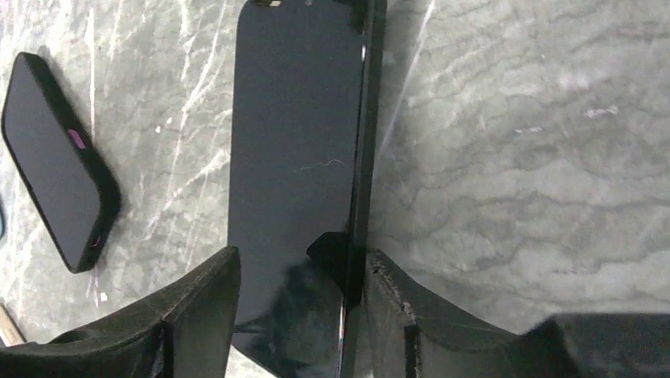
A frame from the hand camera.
Subtracting the depth of the surface at [324, 219] from that of the surface at [115, 246] gives 107 mm.
The additional distance from the camera to the surface at [82, 215], beyond the surface at [654, 374], is 220 mm.
Relative to the camera, the surface at [415, 234] sits at a depth of 144 mm.
From where the picture was taken, the surface at [387, 174] is about 149 mm away.
The surface at [306, 133] is at a depth of 147 mm.
A string stretched from the surface at [415, 234] to the surface at [654, 374] would measure 112 mm.
